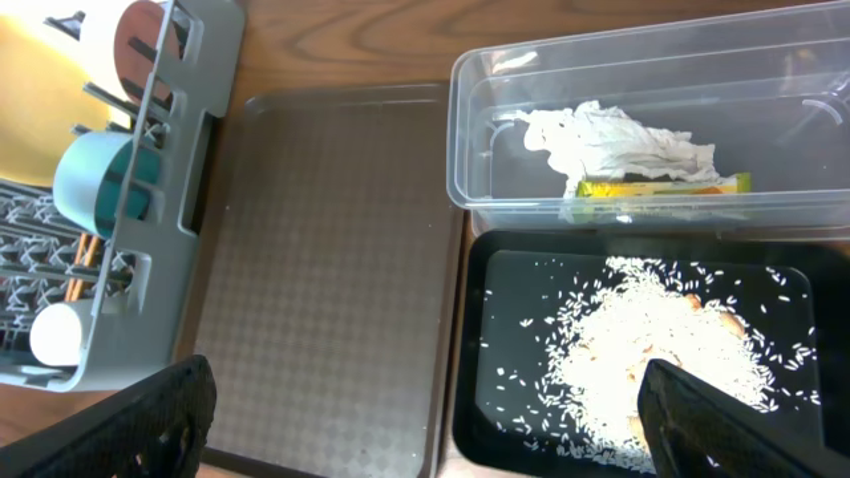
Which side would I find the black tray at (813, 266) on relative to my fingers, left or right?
right
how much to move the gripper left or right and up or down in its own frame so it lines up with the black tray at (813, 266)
0.296 m right, 0.083 m down
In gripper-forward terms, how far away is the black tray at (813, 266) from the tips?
0.216 m
